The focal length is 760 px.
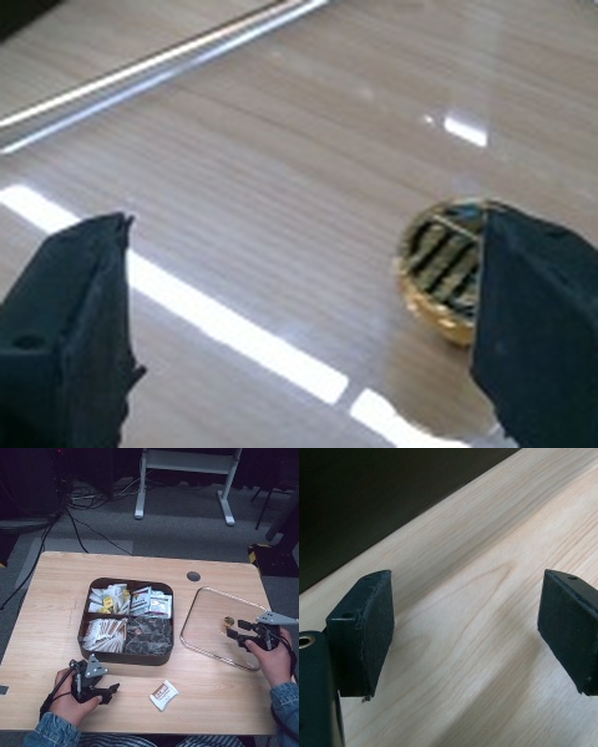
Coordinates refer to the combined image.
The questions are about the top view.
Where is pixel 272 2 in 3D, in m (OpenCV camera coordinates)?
(-0.009, -0.077, 0.262)

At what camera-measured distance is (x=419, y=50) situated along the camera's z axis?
9.59 inches

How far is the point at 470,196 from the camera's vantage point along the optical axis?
0.671 ft

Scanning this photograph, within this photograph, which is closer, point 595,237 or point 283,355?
point 283,355

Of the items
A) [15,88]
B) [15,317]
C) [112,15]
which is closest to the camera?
[15,317]

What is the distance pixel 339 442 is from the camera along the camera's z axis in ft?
0.527

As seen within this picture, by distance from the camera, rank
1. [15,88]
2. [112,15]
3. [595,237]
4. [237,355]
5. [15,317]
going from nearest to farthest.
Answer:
[15,317] < [237,355] < [595,237] < [15,88] < [112,15]

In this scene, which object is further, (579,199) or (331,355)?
(579,199)

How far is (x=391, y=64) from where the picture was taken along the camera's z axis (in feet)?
0.783

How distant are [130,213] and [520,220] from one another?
0.432 ft

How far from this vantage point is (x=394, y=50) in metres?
0.244

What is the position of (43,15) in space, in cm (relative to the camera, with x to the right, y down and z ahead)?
(-9.0, -7.3, 25.8)

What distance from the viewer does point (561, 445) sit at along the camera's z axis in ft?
0.247

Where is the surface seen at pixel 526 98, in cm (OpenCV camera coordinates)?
(6.7, -3.7, 22.8)

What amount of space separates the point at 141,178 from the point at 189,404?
0.232 feet

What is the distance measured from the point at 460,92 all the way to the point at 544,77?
0.086 ft

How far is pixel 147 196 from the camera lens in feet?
0.671

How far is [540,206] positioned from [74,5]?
17.2 cm

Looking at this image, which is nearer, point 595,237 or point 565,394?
point 565,394

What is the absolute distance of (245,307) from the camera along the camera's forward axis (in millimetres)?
182

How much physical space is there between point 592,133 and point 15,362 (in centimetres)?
19.2

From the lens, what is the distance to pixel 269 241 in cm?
19.5
